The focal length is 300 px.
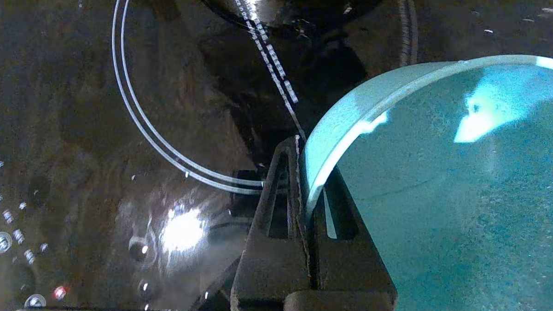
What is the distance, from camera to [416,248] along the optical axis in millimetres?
180

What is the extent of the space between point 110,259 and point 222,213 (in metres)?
0.084

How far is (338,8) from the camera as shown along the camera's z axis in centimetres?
21.2

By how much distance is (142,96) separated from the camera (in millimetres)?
214

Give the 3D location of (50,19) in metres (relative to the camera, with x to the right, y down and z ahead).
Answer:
(-0.163, -0.098, 0.212)

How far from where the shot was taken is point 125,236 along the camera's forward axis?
7.98 inches

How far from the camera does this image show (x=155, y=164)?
0.207 m

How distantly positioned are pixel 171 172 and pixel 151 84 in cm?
6.6

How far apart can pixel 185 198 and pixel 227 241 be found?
0.135 ft

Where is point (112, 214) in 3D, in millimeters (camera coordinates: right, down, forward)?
(-114, 41, 204)

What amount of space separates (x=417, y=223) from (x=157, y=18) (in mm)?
223

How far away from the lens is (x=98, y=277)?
0.660 feet

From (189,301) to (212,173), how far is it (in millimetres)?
88

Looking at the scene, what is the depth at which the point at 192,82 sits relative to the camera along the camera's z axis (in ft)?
0.698

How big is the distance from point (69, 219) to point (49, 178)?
0.106ft

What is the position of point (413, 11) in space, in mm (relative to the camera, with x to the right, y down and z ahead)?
(96, -101, 212)

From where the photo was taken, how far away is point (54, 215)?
205 mm

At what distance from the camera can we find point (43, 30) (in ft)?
0.699
